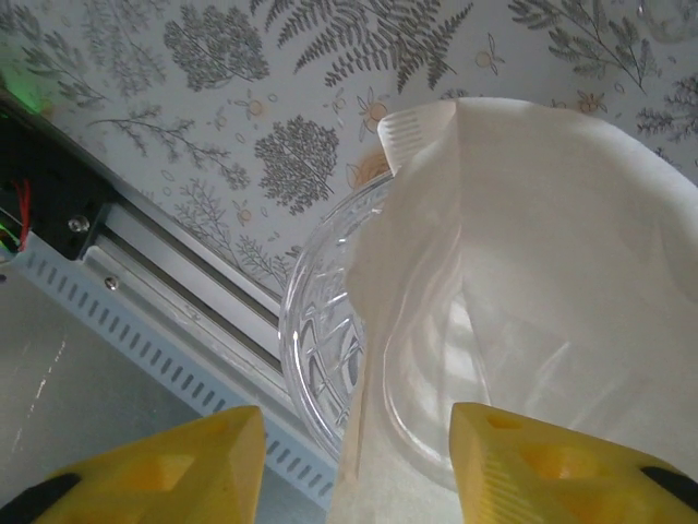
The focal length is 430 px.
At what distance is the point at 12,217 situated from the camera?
327mm

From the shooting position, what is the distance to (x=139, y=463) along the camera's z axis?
69mm

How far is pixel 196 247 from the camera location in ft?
1.030

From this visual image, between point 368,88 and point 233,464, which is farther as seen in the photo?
point 368,88

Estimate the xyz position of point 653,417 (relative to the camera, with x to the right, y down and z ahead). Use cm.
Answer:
(7.1, 3.7, 9.9)

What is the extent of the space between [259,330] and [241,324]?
0.014 m

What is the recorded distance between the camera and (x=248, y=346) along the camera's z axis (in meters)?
0.327

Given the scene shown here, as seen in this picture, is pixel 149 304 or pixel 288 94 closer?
pixel 288 94

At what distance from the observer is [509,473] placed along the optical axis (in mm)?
62

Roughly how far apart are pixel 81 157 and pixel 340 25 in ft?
0.704

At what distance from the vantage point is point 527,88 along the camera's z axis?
243 millimetres

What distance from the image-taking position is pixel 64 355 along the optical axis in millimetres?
371

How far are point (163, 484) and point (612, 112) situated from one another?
0.892ft

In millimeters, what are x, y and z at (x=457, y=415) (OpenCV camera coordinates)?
(22, 32, 87)

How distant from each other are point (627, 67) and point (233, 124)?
0.237m

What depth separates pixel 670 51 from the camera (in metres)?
0.224

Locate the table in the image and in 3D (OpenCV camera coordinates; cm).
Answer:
[272, 164], at (-5.4, -6.5, 28.6)

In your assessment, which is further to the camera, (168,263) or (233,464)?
(168,263)

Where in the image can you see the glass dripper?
(314, 328)
